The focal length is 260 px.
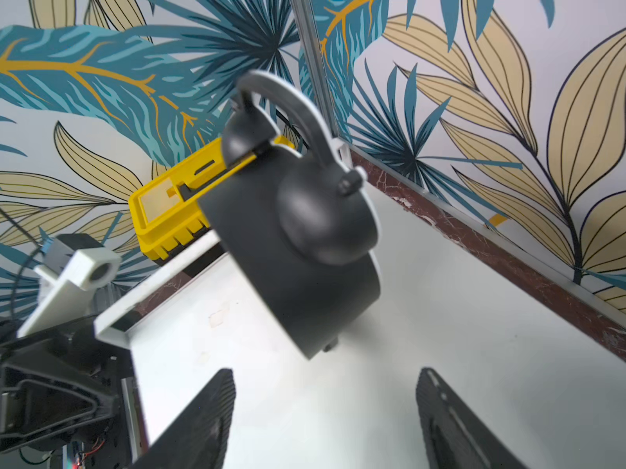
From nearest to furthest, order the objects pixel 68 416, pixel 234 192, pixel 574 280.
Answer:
pixel 234 192
pixel 68 416
pixel 574 280

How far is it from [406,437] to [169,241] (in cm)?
51.1

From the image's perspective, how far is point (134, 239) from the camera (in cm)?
67.8

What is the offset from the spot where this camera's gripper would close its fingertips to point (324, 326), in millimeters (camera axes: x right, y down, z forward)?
(0, -18, 3)

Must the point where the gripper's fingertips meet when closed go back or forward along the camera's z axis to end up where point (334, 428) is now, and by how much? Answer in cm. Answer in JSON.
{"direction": "forward", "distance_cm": 3.1}

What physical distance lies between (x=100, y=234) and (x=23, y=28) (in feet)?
1.199

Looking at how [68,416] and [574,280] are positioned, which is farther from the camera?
[574,280]

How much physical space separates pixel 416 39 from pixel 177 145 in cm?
52.8

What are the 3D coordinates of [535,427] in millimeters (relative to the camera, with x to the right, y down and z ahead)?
(92, 75, 106)

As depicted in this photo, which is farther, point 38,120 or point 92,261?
point 38,120

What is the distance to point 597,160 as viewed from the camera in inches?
12.49

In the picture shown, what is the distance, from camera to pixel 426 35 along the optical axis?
40.9 cm

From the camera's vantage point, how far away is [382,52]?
498 millimetres

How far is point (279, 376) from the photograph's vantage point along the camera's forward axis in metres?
0.146

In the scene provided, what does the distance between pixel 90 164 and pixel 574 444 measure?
735 millimetres

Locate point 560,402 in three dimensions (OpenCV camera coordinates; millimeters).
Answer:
(105, 66, 108)

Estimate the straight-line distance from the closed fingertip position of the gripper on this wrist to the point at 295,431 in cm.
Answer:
5.5

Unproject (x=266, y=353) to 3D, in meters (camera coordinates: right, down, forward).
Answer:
(-0.027, 0.064, 0.155)

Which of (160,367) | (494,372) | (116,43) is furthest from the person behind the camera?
(116,43)

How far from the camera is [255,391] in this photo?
145 millimetres

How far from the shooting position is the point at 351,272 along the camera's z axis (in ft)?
0.312

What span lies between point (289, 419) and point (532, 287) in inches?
19.27

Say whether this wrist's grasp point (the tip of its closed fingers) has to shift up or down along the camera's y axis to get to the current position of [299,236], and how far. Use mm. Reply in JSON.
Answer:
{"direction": "up", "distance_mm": 49}

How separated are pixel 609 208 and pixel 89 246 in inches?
24.06

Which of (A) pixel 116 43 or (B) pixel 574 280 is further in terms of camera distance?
(A) pixel 116 43

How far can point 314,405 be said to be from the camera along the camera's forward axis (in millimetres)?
134

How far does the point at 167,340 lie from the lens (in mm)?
178
